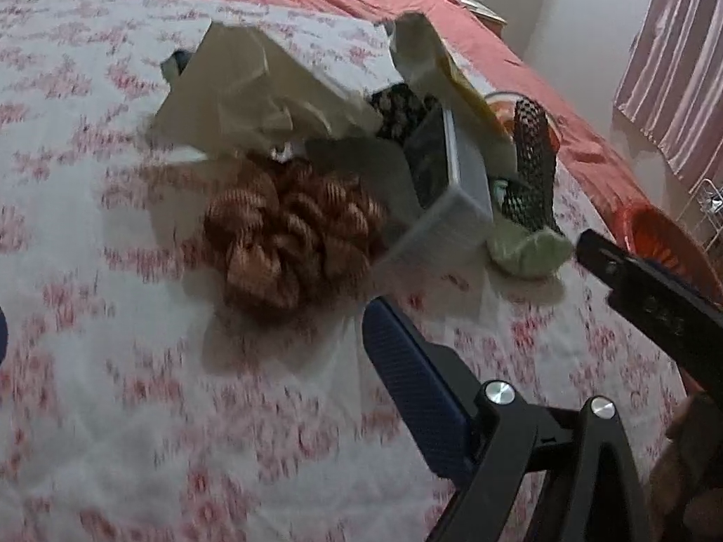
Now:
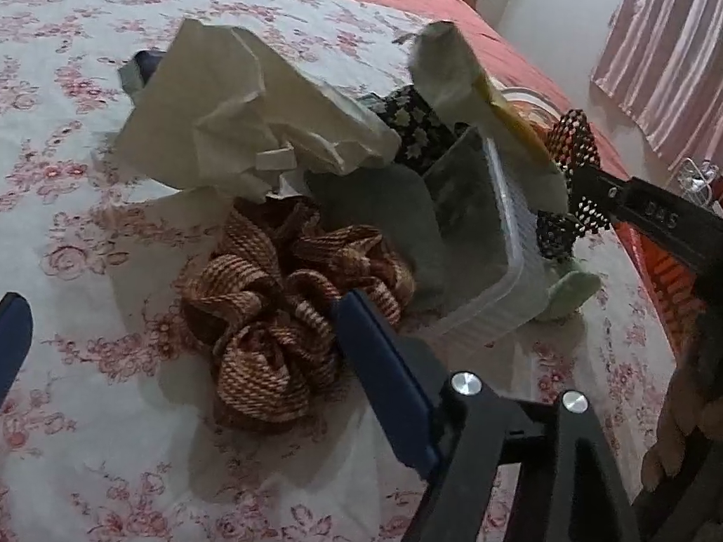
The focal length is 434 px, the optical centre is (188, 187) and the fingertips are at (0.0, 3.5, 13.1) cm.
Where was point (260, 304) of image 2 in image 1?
[261, 221]
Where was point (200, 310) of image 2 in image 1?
[216, 223]
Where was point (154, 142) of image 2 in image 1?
[187, 115]
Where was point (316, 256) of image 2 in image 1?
[306, 190]
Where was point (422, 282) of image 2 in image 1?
[394, 219]
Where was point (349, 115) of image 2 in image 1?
[335, 93]
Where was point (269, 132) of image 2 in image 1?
[272, 102]
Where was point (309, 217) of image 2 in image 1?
[304, 169]
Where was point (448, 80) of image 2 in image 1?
[419, 62]
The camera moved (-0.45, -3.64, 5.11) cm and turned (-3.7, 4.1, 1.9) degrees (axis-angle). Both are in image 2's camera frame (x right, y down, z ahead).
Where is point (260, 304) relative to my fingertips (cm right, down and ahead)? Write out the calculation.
Match in image 1: (261, 221)
Lens distortion: small
Corrected for the turn = (261, 221) rotated by (3.7, -4.1, -1.9) degrees = (230, 191)
Parallax in y = 191 - 304 = -113 px
Pixels from centre = 191 - 187 = 4 px
Depth = (focal length × move down - pixels from centre × move ahead) / parallax = (434 × (-3.64) - 4 × 5.11) / (-113) = (-1579.76 - 20.44) / (-113) = -1600.2 / (-113) = 14.2 cm
Right of the camera ≈ 2.4 cm
Down from the camera ≈ 4.0 cm
Offset = (right, down, depth) - fingertips = (2.4, 4.0, 14.2) - (0.0, 3.5, 13.1) = (2.4, 0.5, 1.1) cm
Would closing now pinch that exact spot? maybe
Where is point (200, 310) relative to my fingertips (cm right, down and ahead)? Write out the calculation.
Match in image 1: (216, 223)
Lens distortion: small
Corrected for the turn = (216, 223) rotated by (3.7, -4.1, -1.9) degrees = (186, 194)
Parallax in y = 194 - 310 = -116 px
Pixels from centre = 194 - 187 = 7 px
Depth = (focal length × move down - pixels from centre × move ahead) / parallax = (434 × (-3.64) - 7 × 5.11) / (-116) = (-1579.76 - 35.77) / (-116) = -1615.53 / (-116) = 13.9 cm
Right of the camera = (x - centre x) × depth / focal length = (200 - 188) × 13.9 / 434 = 0.4 cm
Down from the camera = (y - centre y) × depth / focal length = (310 - 187) × 13.9 / 434 = 3.9 cm
Offset = (right, down, depth) - fingertips = (0.4, 3.9, 13.9) - (0.0, 3.5, 13.1) = (0.4, 0.4, 0.8) cm
Would closing now pinch that exact spot? maybe
